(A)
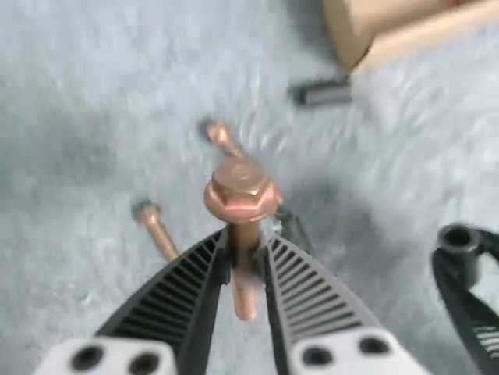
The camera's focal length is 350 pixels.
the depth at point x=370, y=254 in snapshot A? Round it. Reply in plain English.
Around 26 centimeters.
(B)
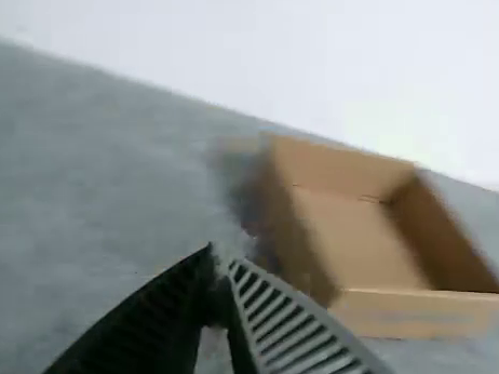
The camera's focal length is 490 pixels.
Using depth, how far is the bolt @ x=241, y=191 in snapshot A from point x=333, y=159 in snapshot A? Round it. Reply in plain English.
~17 centimeters
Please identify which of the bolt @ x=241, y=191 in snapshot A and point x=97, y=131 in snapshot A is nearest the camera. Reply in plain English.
The bolt @ x=241, y=191 in snapshot A sits closer.
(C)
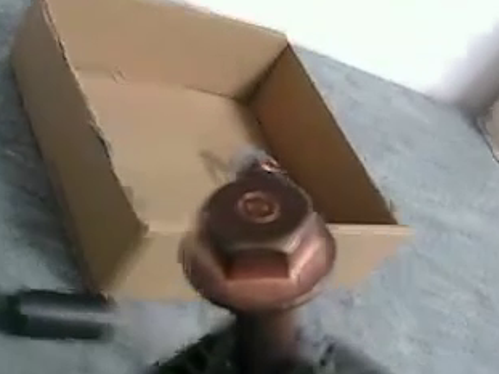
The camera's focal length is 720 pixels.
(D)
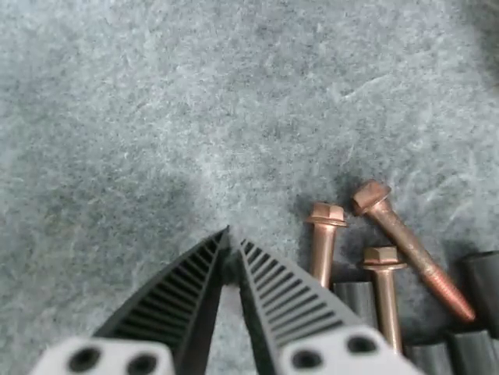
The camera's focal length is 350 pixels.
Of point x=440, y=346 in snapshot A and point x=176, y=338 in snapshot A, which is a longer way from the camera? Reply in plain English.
Point x=440, y=346 in snapshot A is deeper.
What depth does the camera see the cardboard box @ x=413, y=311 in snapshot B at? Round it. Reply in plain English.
About 32 centimeters from the camera.
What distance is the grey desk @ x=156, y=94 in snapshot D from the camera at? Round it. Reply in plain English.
18 centimeters from the camera.
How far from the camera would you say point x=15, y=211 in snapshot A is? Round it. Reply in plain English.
Close to 25 centimeters.
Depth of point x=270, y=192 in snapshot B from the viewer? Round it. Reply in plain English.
Depth: 36 centimeters.
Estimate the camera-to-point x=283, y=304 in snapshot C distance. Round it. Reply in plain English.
About 10 centimeters from the camera.
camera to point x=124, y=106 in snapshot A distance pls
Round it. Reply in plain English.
The depth is 25 centimeters.
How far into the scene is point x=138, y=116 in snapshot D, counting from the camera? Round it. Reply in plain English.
It's about 18 centimeters away.
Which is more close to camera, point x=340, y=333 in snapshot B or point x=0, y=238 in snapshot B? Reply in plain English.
Point x=340, y=333 in snapshot B is closer.
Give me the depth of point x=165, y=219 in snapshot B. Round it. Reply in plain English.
Its depth is about 33 centimeters.
